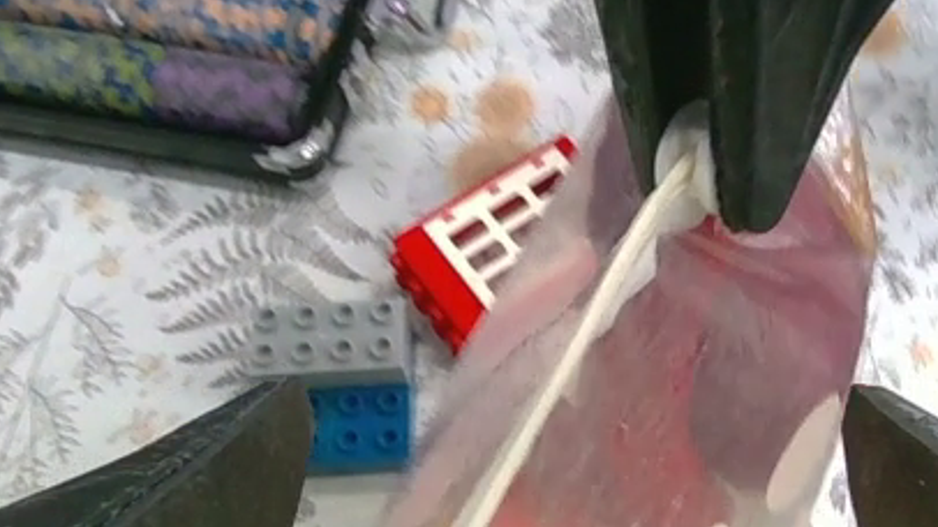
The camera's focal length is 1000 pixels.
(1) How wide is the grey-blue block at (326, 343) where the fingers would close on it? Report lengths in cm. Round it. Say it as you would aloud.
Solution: Three centimetres.
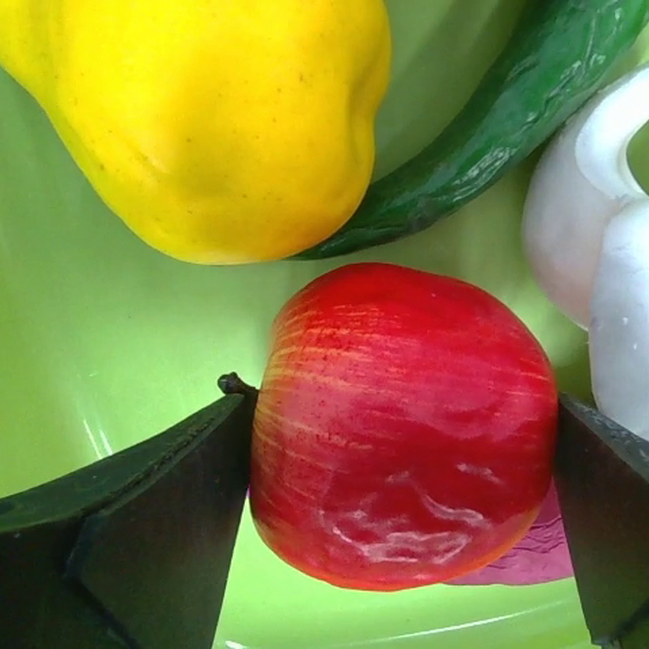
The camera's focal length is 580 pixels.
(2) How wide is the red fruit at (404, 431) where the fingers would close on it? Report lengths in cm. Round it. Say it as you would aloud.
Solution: Six centimetres.
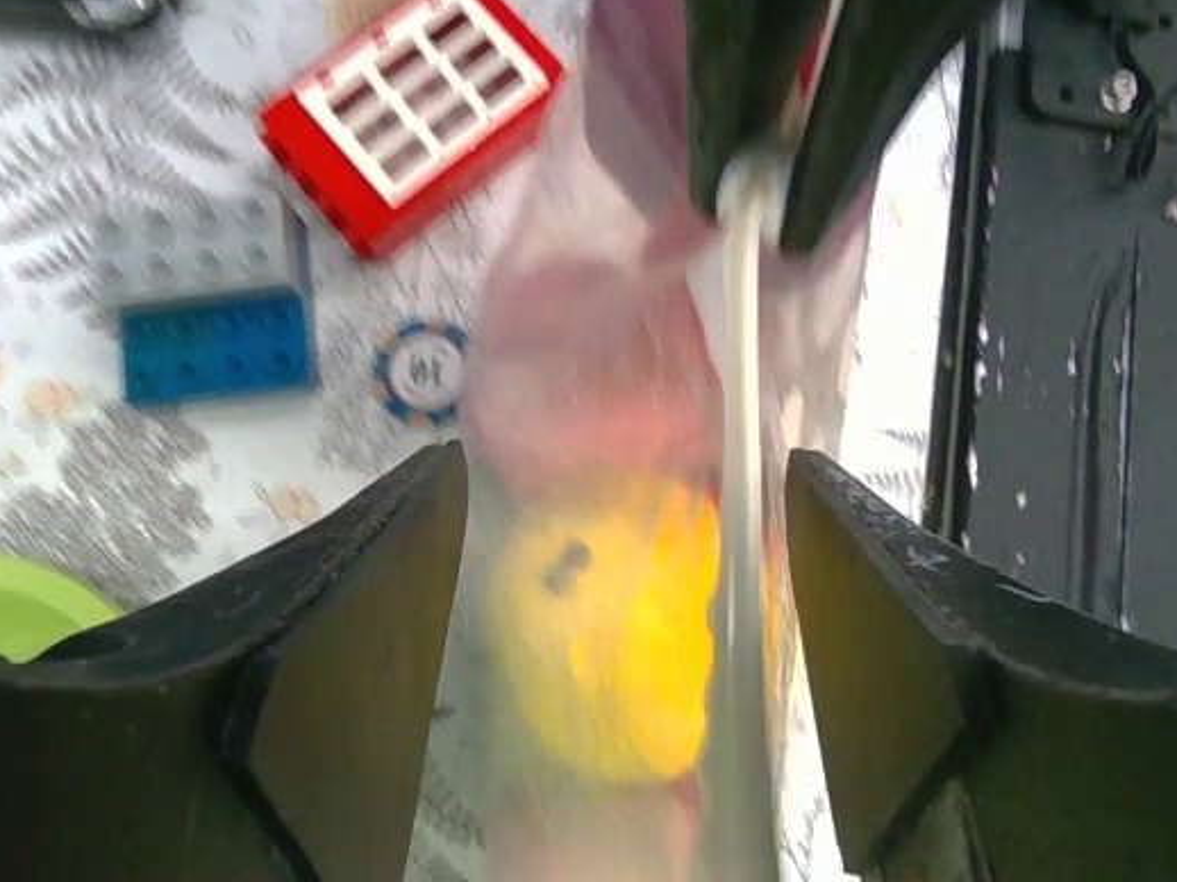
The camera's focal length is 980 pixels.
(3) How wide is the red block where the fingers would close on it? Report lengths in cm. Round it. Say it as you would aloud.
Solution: Seven centimetres.
